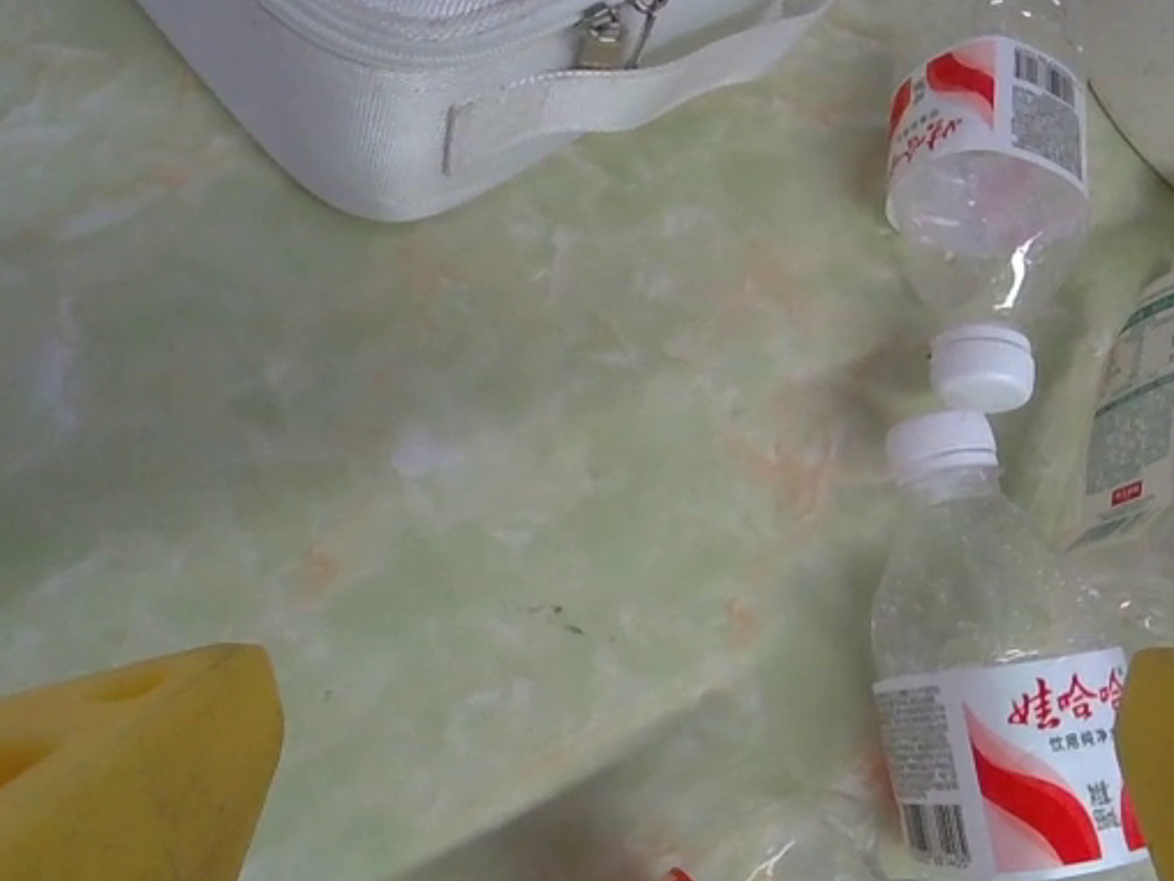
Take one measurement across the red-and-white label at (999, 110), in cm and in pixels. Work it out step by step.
Real span ≈ 6.5 cm
Endpoints: (893, 103), (1085, 117)
Span in pixels = √((1085 − 893)² + (117 − 103)²) = 193 px
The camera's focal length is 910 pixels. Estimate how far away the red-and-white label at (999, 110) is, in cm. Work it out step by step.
Depth = focal length × real span ÷ span in pixels = 910 × 6.5 ÷ 193 = 30.6 cm
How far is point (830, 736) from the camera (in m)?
0.27
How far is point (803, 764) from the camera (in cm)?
26.4
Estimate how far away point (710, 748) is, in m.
0.26
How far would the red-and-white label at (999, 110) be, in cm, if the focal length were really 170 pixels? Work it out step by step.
Depth = focal length × real span ÷ span in pixels = 170 × 6.5 ÷ 193 = 5.7 cm
